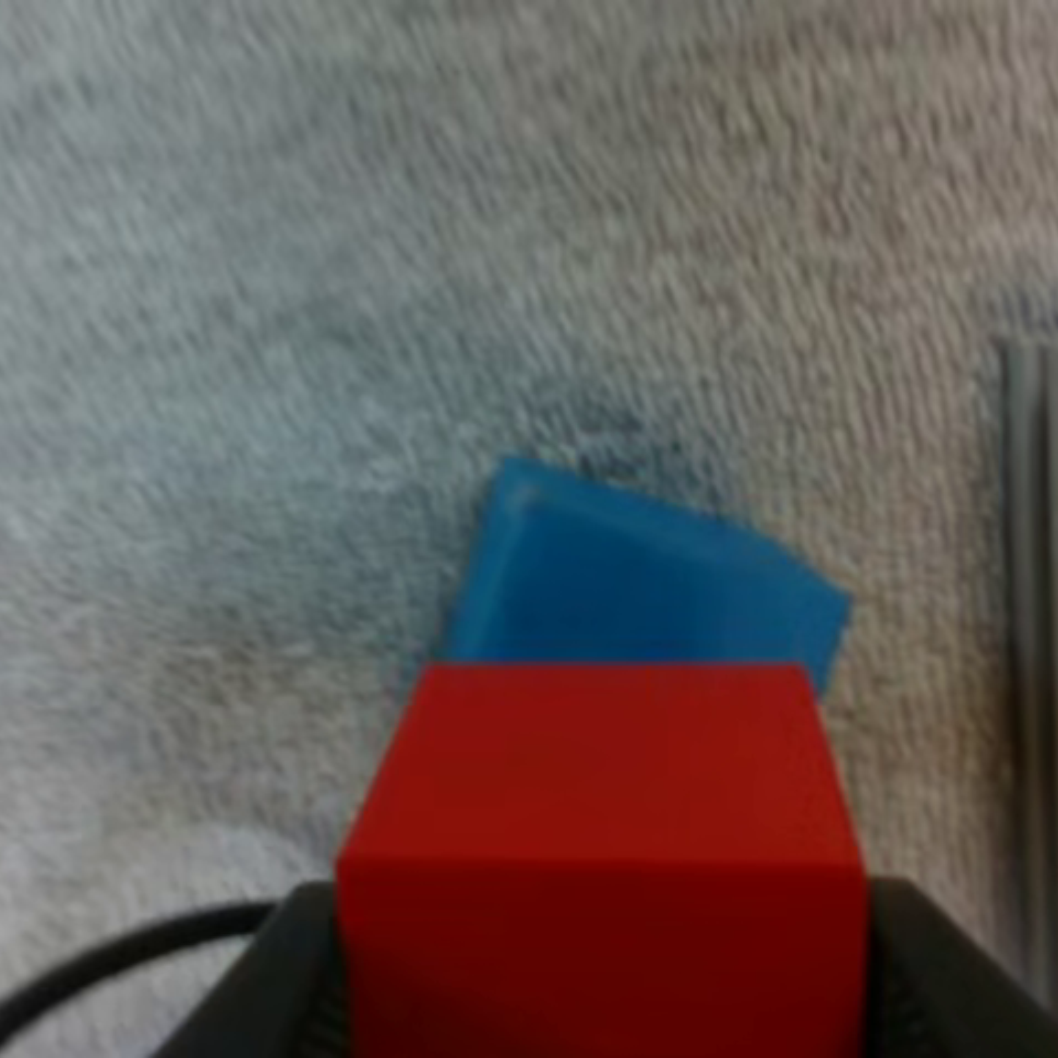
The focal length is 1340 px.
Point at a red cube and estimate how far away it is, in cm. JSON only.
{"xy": [600, 860], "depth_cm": 9.1}
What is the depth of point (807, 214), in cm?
17.1
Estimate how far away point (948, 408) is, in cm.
17.7
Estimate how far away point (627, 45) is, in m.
0.17
